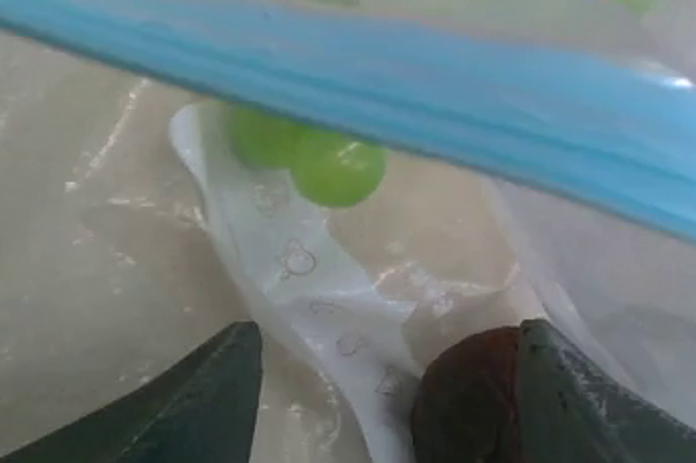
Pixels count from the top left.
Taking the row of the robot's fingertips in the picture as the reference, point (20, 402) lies below it.
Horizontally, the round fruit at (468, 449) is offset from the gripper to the right.
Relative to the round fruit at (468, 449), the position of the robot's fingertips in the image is higher.
